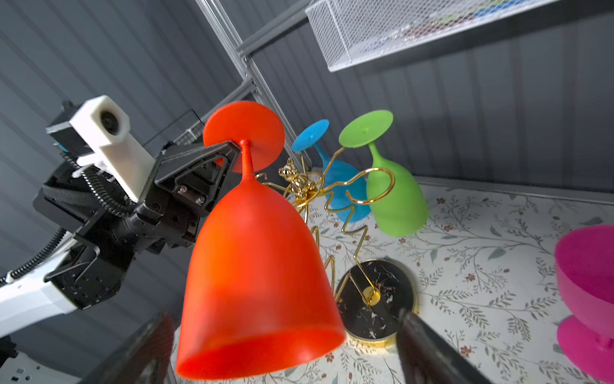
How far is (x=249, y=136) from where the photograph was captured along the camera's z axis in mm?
220

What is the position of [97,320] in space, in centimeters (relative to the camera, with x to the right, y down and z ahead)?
(-57.4, 32.8, 64.0)

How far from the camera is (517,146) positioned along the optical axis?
0.506m

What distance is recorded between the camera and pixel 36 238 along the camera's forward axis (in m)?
0.535

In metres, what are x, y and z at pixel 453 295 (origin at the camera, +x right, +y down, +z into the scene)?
(0.244, 0.163, 0.450)

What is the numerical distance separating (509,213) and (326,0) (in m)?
0.482

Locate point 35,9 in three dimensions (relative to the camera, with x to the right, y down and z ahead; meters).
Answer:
(-0.597, -0.377, 0.484)

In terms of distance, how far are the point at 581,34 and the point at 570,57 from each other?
2.8cm

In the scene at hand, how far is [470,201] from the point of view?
0.560 metres

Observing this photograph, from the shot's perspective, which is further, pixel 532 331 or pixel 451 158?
pixel 451 158

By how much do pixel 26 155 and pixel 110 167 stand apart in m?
0.560

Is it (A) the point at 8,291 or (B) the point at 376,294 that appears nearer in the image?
(A) the point at 8,291

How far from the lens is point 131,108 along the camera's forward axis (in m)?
0.626

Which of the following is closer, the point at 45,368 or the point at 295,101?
the point at 45,368

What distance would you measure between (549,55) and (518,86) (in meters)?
0.054

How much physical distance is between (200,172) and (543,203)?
22.98 inches

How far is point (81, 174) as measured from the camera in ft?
0.699

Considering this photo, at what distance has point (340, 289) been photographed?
1.742 feet

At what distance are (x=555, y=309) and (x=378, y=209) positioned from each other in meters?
0.264

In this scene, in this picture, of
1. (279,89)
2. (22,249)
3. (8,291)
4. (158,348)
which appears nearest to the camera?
(158,348)

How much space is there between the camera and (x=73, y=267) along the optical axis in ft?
0.854

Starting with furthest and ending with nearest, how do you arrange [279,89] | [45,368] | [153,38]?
[279,89] > [153,38] > [45,368]

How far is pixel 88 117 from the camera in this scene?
17.6 cm
